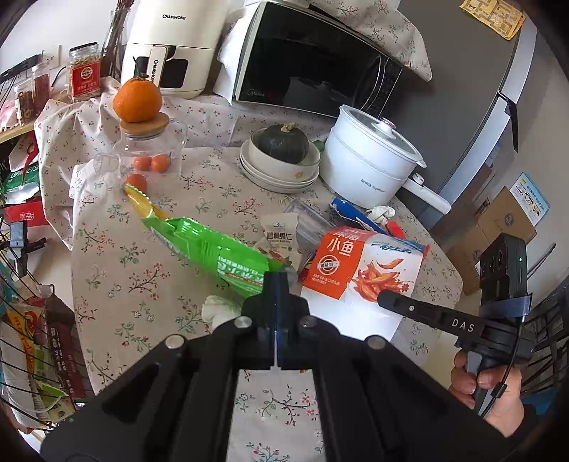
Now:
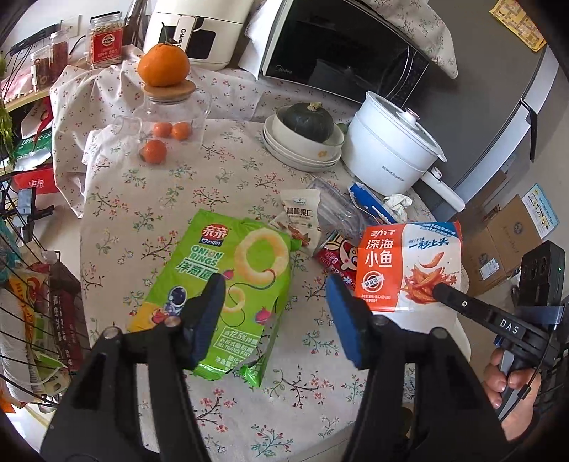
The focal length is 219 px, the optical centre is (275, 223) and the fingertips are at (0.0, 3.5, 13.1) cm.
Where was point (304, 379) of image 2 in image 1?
[295, 397]
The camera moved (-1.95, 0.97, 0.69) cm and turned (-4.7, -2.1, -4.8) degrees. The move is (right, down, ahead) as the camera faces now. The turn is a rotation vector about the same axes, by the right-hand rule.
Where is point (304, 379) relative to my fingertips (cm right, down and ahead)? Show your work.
Same point in image 1: (295, 397)
Lens distortion: too large to triangulate
Estimated depth ~ 20.5 cm
Right of the camera ~ 3.5 cm
Down from the camera ~ 18.0 cm
Offset = (right, down, depth) - fingertips = (3.5, 18.0, 20.5) - (0.0, 3.5, 13.1) = (3.5, 14.5, 7.4) cm
Between the fingers? no
